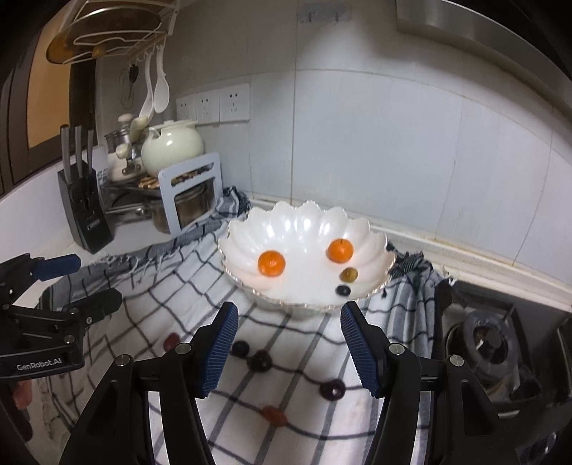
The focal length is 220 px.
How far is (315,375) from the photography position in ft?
0.74

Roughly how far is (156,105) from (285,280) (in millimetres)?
510

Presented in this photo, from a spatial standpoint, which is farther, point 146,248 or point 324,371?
point 146,248

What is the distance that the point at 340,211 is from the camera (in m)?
0.45

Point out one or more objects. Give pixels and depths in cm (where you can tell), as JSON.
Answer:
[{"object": "checked cloth", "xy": [297, 333], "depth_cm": 28.0}, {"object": "gas stove burner", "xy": [486, 340]}, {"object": "white scalloped bowl", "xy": [370, 235], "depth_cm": 39.5}]

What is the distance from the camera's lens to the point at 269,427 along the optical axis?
0.565 ft

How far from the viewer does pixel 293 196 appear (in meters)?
0.50

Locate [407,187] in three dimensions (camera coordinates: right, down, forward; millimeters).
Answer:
(235, -116, 384)

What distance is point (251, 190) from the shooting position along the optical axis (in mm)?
541

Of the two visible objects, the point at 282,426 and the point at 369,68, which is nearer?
the point at 282,426

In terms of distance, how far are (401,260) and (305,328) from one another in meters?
0.23

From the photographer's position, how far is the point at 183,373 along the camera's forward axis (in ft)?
0.20

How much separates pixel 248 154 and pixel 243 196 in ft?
0.35

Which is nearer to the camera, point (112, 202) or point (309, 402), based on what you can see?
point (309, 402)

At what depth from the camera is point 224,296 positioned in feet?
1.09

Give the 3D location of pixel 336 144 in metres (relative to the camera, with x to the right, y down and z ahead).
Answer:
(0.094, -0.203, 0.401)

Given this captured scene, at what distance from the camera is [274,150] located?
460 mm

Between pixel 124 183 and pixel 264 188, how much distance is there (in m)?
0.38
